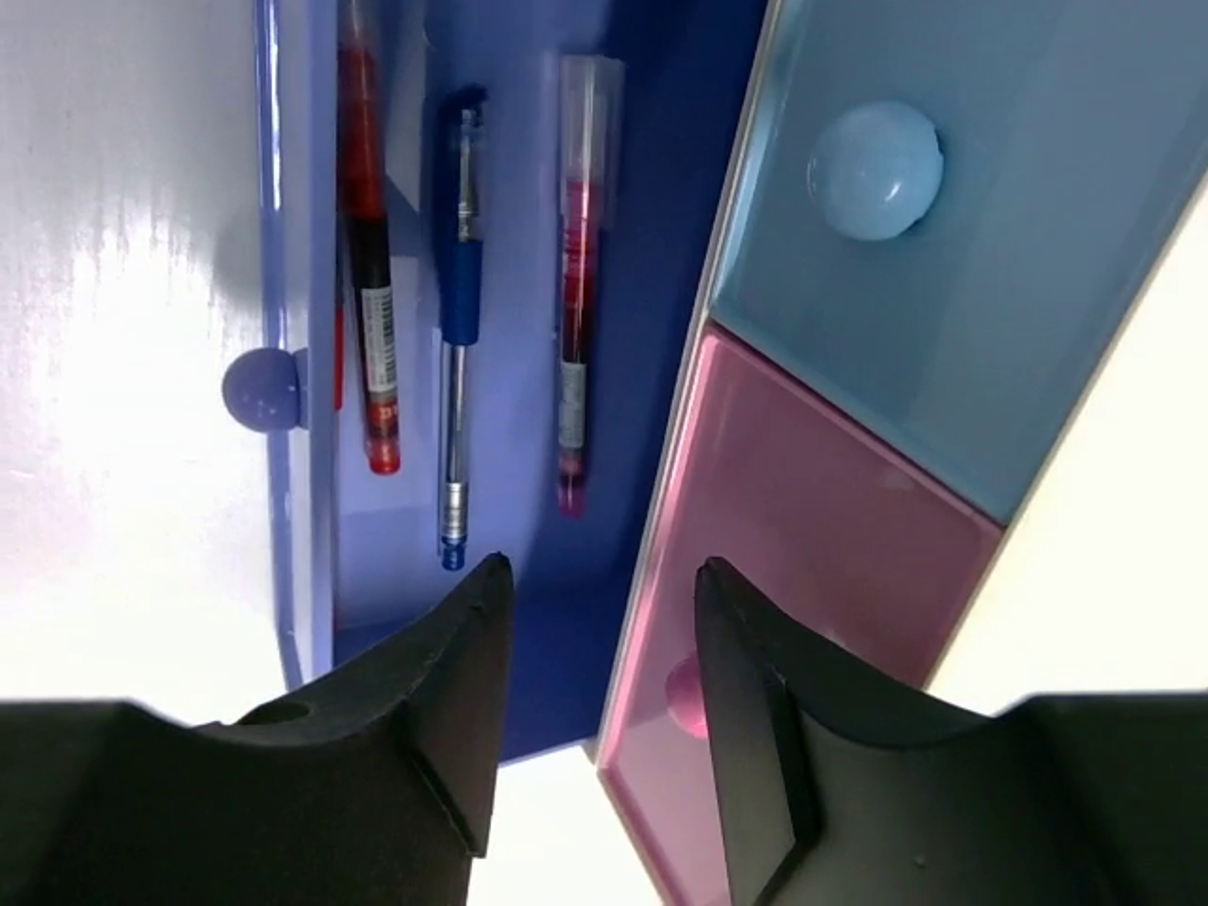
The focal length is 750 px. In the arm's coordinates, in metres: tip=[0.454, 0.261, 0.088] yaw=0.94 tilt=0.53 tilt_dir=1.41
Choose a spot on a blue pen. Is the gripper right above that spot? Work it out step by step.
Blue pen: pixel (459, 244)
Where the gripper would land: (449, 363)
Offset right in the picture ≈ 0.006 m
Offset up in the picture ≈ 0.036 m
Picture right, in the arm's axes = (cos(yaw), sin(yaw)) = (cos(0.94), sin(0.94)) = (0.590, 0.808)
Picture up, in the arm's axes = (-sin(yaw), cos(yaw)) = (-0.808, 0.590)
Move = offset right × picture right + offset up × picture up = 0.006 × (0.590, 0.808) + 0.036 × (-0.808, 0.590) = (-0.026, 0.026) m
New position = tip + move = (0.454, 0.261) + (-0.026, 0.026) = (0.428, 0.287) m
Length of the move = √((-0.026)² + 0.026²) = 0.037 m
Lined up (within 0.02 m)? 0.037 ≥ 0.02, so no
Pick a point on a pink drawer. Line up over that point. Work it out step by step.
Pink drawer: pixel (782, 489)
Where the gripper would land: (449, 363)
Offset right in the picture ≈ 0.031 m
Offset up in the picture ≈ 0.019 m, after correcting for the viewing angle (in raw pixels, the point is below the landing spot)
Picture right, in the arm's axes = (cos(yaw), sin(yaw)) = (cos(0.94), sin(0.94)) = (0.590, 0.808)
Picture up, in the arm's axes = (-sin(yaw), cos(yaw)) = (-0.808, 0.590)
Move = offset right × picture right + offset up × picture up = 0.031 × (0.590, 0.808) + 0.019 × (-0.808, 0.590) = (0.003, 0.036) m
New position = tip + move = (0.454, 0.261) + (0.003, 0.036) = (0.457, 0.297) m
Length of the move = √(0.003² + 0.036²) = 0.036 m
Lined up to begin with (within 0.02 m)? 0.036 ≥ 0.02, so no
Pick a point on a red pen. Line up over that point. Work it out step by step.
Red pen: pixel (593, 80)
Where the gripper would land: (449, 363)
Offset right in the picture ≈ 0.047 m
Offset up in the picture ≈ 0.073 m
Picture right, in the arm's axes = (cos(yaw), sin(yaw)) = (cos(0.94), sin(0.94)) = (0.590, 0.808)
Picture up, in the arm's axes = (-sin(yaw), cos(yaw)) = (-0.808, 0.590)
Move = offset right × picture right + offset up × picture up = 0.047 × (0.590, 0.808) + 0.073 × (-0.808, 0.590) = (-0.031, 0.081) m
New position = tip + move = (0.454, 0.261) + (-0.031, 0.081) = (0.423, 0.342) m
Length of the move = √((-0.031)² + 0.081²) = 0.087 m
Lined up to begin with (within 0.02 m)? 0.087 ≥ 0.02, so no
